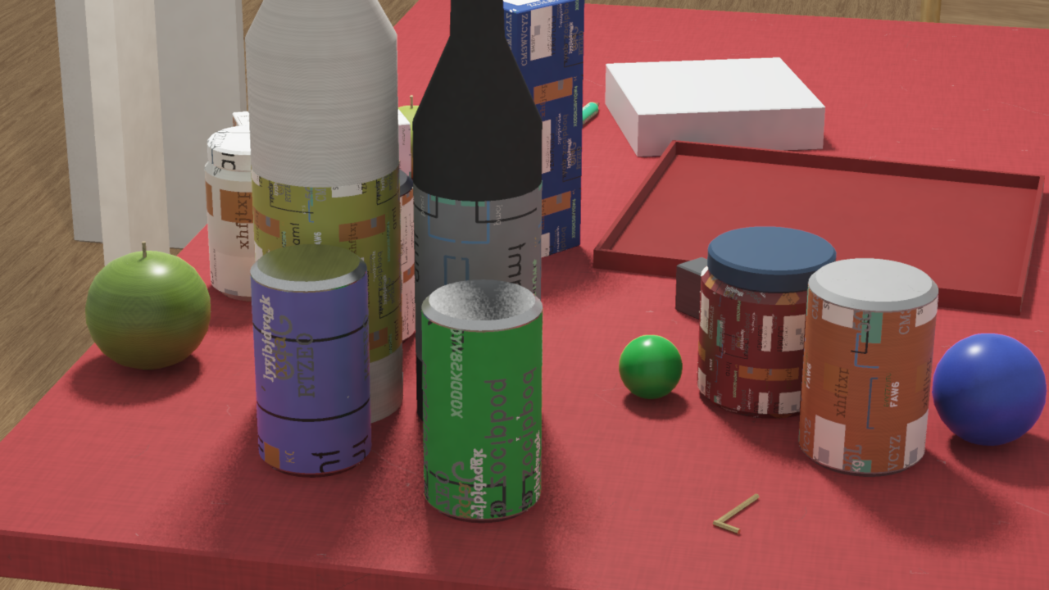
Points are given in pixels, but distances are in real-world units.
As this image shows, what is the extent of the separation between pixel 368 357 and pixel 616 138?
62.8 centimetres

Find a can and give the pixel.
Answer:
(311,359)

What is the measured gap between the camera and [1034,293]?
148.4 centimetres

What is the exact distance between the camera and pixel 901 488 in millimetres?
1211

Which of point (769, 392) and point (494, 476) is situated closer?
point (494, 476)

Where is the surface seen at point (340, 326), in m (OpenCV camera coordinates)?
(-0.103, 0.018, 1.186)

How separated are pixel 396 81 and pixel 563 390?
0.758 feet

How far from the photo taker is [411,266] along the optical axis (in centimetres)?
138.2

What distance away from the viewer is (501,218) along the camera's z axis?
4.003 ft

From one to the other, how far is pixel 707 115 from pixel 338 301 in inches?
25.21

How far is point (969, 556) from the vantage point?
1.14 meters

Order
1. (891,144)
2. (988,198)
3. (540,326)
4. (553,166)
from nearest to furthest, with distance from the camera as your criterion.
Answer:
1. (540,326)
2. (553,166)
3. (988,198)
4. (891,144)

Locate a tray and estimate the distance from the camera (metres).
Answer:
(842,207), 1.635 metres

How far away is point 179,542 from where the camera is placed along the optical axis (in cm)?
114.8

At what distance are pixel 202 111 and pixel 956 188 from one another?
2274 mm

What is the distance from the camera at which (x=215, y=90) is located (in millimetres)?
3726

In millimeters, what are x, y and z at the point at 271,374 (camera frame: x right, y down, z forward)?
(-143, 45, 1198)

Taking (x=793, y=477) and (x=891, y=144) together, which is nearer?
(x=793, y=477)

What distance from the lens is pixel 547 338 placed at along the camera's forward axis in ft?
4.61
